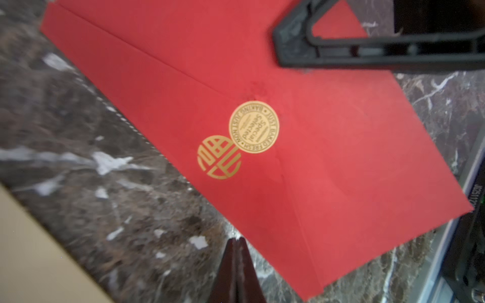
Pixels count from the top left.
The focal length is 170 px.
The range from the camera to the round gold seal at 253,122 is 0.092 metres.
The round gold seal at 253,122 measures 0.027 metres across.
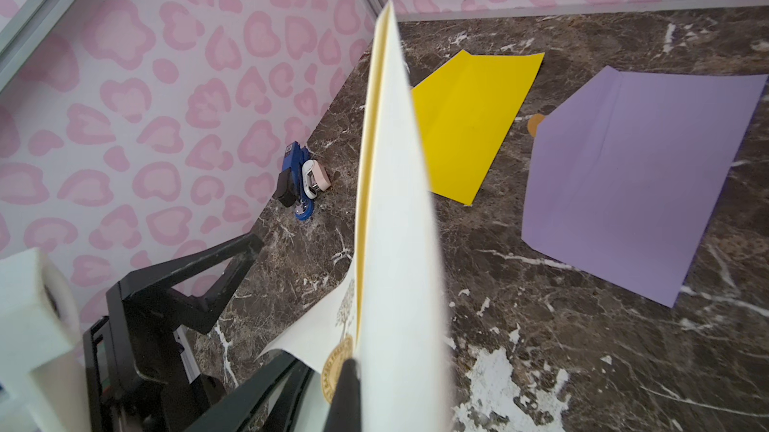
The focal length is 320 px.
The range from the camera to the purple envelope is 0.329 metres.
